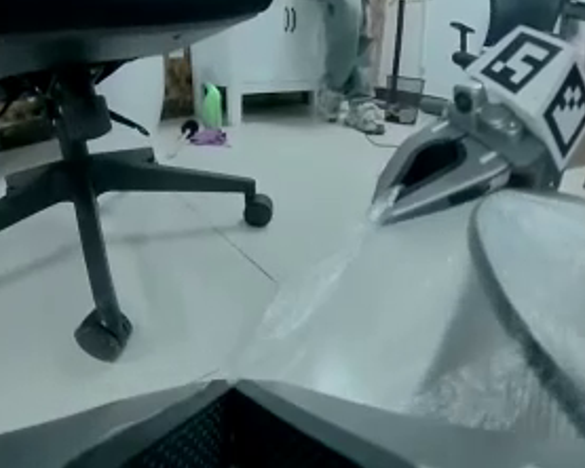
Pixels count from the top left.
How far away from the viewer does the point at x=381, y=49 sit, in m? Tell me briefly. About 2.353 m.
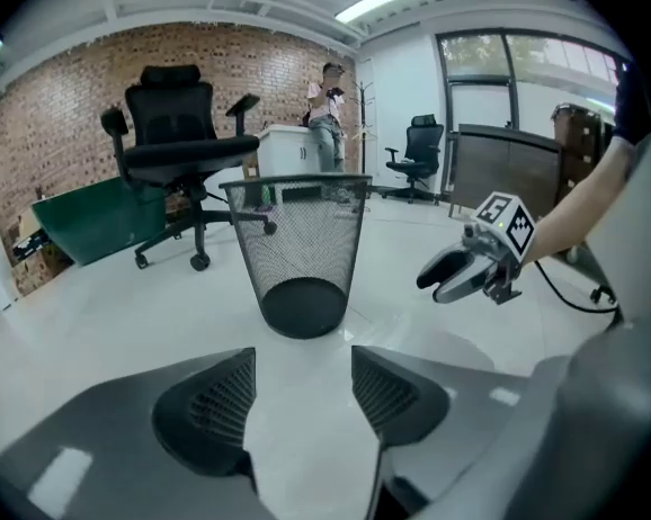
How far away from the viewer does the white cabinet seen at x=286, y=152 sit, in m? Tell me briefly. About 1.541 m.
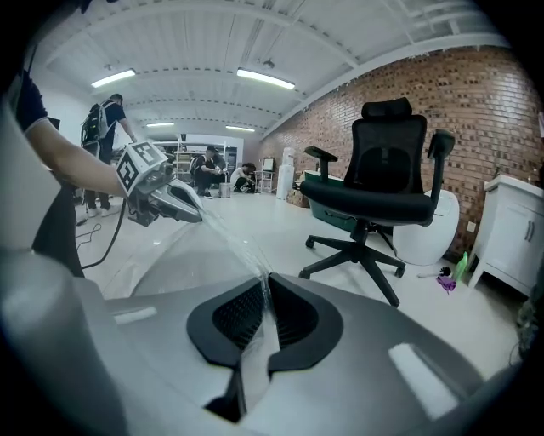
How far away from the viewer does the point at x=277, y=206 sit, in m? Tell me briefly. About 2.246 m.
